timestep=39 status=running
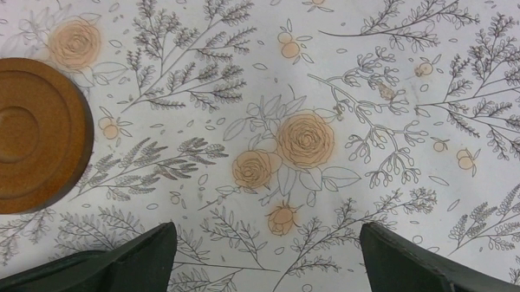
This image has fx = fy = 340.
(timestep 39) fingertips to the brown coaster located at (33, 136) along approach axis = 95 mm
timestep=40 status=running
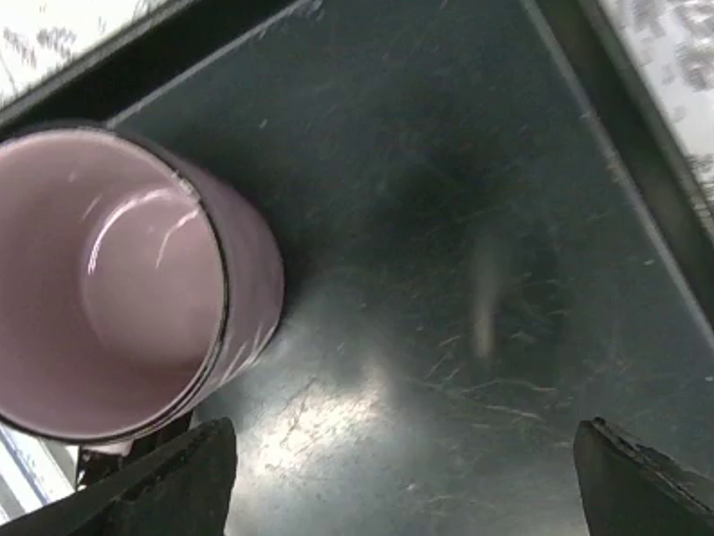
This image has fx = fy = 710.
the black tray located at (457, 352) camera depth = 279 mm
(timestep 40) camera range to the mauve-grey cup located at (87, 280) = 270 mm
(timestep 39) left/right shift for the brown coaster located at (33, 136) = 163 mm to the left
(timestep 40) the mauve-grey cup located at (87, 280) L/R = left
